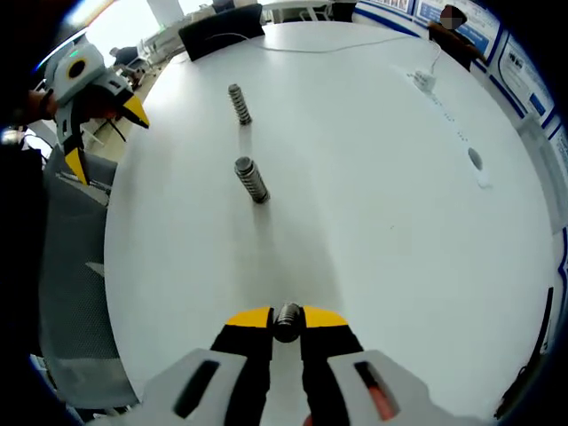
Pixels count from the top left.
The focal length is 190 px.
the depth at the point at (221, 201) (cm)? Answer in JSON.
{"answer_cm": 17.7}

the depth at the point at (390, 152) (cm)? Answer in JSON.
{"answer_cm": 17.7}

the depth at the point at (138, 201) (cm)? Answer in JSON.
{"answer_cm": 19.1}

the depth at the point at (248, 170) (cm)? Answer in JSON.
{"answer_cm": 12.2}

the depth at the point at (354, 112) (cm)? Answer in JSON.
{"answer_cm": 19.9}

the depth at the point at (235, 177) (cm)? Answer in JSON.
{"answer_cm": 18.4}

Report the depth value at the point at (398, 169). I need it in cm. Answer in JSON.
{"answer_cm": 17.0}

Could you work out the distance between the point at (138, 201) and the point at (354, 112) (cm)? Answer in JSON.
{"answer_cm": 30.7}

